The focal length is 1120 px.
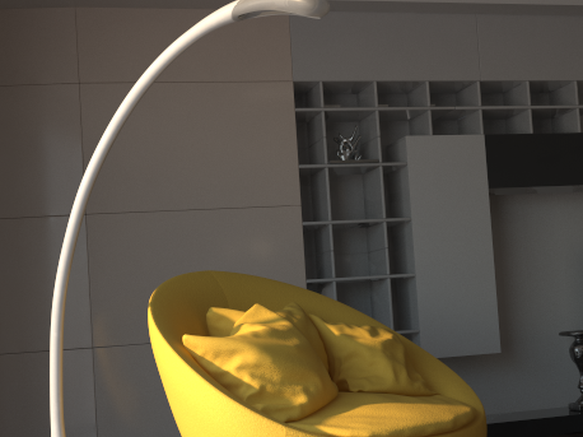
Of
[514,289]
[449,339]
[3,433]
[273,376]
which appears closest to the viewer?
[273,376]

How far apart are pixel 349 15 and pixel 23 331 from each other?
2494 millimetres

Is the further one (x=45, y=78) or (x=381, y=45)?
(x=381, y=45)

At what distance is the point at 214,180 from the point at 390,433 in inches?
102

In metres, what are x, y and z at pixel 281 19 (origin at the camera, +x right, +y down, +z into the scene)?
(-0.05, -1.11, 6.32)

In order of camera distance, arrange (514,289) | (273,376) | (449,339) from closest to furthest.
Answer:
(273,376) < (449,339) < (514,289)

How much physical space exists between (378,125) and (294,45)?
2.14 ft

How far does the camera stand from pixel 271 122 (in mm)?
6243

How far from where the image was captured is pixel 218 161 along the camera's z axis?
20.2 feet

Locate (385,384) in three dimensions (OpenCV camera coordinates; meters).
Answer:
(0.38, 0.67, 4.49)

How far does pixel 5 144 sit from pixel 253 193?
132cm

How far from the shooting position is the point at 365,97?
656cm

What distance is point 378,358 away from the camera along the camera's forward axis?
4555mm

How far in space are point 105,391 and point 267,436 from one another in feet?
7.79

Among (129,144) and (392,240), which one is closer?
(129,144)

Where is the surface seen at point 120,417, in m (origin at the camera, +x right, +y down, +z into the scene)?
(-0.89, 1.03, 5.90)

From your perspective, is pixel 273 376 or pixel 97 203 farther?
pixel 97 203

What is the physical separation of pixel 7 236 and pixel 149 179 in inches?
30.9

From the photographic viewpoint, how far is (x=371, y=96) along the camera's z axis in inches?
255

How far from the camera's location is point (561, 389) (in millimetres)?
6887

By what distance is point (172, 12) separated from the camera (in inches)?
243

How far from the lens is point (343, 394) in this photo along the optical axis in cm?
433

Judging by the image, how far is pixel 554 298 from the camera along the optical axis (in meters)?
6.94
